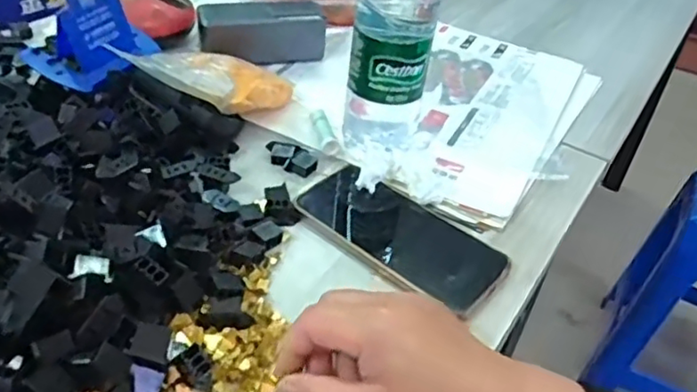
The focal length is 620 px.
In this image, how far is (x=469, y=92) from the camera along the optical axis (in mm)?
644

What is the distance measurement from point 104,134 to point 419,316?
0.850ft

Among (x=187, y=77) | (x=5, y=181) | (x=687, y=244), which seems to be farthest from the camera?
(x=687, y=244)

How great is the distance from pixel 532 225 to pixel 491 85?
218 mm

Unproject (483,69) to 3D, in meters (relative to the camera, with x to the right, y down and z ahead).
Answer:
(0.153, -0.145, 0.698)

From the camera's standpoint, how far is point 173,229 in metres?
0.406

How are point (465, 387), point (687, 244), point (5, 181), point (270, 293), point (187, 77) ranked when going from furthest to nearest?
1. point (687, 244)
2. point (187, 77)
3. point (270, 293)
4. point (5, 181)
5. point (465, 387)

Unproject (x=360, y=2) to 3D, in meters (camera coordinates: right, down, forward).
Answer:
(0.010, -0.152, 0.477)

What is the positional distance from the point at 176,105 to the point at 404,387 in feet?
1.023

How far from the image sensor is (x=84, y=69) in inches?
20.96

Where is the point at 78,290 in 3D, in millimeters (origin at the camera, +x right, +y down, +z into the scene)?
(-141, 49, 328)

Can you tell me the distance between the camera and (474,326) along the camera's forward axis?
424mm

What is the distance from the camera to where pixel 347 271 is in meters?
0.444

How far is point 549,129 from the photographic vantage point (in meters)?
0.634

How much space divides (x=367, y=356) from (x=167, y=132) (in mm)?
275

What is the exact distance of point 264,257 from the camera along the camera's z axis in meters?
0.438

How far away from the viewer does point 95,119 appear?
0.457m

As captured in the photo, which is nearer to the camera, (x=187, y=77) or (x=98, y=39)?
(x=187, y=77)

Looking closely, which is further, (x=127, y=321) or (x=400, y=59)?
(x=400, y=59)

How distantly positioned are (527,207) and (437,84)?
0.191 meters

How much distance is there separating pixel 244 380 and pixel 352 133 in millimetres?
244

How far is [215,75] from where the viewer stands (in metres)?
0.473

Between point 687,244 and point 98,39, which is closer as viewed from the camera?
point 98,39
